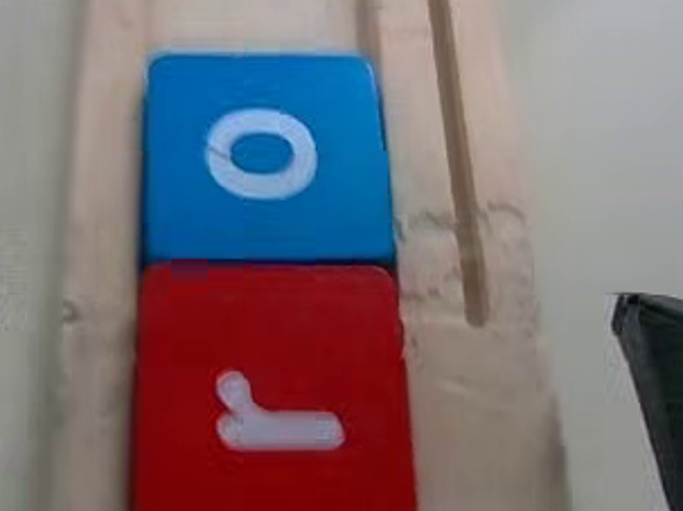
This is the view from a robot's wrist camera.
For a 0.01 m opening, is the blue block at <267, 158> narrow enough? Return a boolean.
False
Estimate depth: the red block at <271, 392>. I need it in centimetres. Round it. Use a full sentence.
Measured from the camera, the red block at <271, 392> is 10 cm away.
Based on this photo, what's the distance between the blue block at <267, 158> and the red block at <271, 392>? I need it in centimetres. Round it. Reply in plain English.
Straight-line distance, the blue block at <267, 158> to the red block at <271, 392>: 3 cm.
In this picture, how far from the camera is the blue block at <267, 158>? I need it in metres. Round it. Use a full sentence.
In this image, the depth of the blue block at <267, 158> is roughly 0.11 m.
